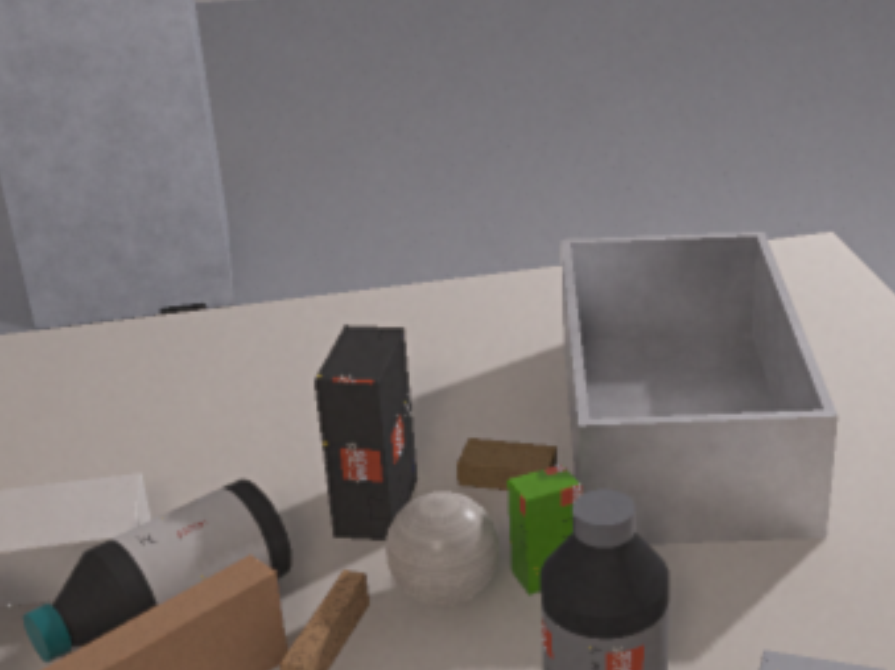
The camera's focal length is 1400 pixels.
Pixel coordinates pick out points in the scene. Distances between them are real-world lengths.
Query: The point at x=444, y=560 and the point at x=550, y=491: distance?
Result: 7 centimetres
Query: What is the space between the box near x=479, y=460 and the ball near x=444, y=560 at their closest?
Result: 8 centimetres
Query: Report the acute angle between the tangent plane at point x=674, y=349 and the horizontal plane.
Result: 1°
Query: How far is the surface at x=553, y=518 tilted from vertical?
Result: 0°
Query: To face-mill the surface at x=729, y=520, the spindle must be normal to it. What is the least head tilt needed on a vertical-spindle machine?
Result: 90°
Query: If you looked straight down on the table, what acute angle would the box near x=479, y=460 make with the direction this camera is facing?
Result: 73°
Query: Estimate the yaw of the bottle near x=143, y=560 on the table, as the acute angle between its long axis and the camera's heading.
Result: 53°
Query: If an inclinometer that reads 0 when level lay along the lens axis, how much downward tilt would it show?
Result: 28°
